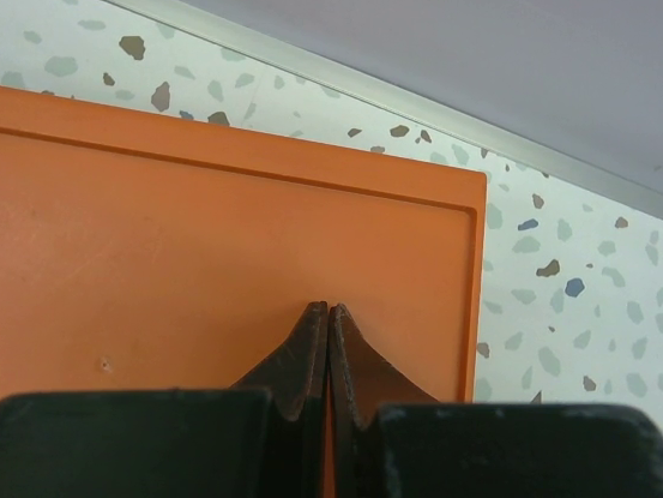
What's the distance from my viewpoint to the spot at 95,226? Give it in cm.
15 cm.
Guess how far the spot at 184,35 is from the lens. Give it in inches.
13 in.
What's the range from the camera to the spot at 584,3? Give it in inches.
9 in.
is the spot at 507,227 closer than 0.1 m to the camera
No.
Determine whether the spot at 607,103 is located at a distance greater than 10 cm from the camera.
Yes.
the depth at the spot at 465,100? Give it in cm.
35 cm.
